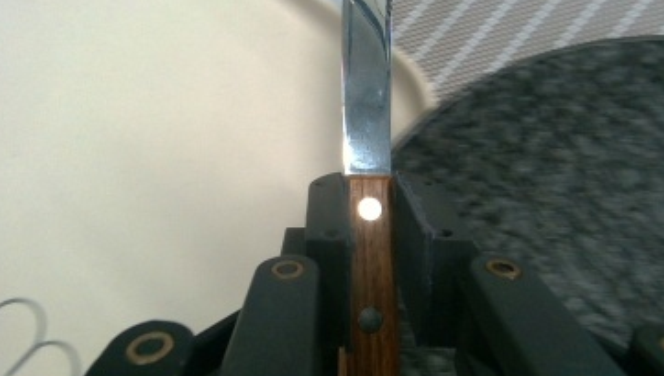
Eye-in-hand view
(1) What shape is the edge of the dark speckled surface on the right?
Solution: Its edge is curved, like part of a circle.
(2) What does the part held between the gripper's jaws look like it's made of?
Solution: It looks like brown wood with round metal rivets.
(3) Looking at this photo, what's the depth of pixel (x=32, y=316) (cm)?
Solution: 15.4 centimetres.
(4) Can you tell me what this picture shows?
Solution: A black gripper is holding a knife by its brown handle, with a cream-coloured surface on the left and a dark speckled one on the right.
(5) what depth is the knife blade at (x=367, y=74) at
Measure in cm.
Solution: 10.1 centimetres.
